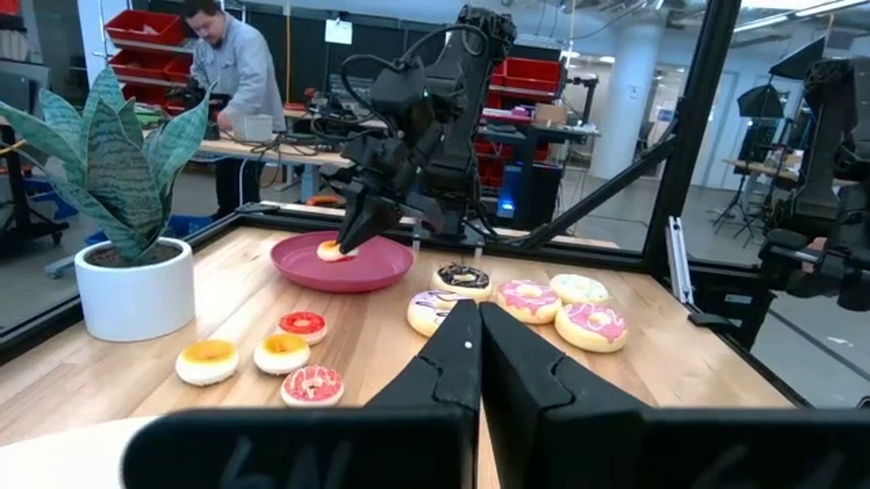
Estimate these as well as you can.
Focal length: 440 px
how far from the donut at (530, 300) are the gripper tips right now
Reply in plain English.
Answer:
Distance from the fingertips to the donut at (530, 300): 44.9 cm.
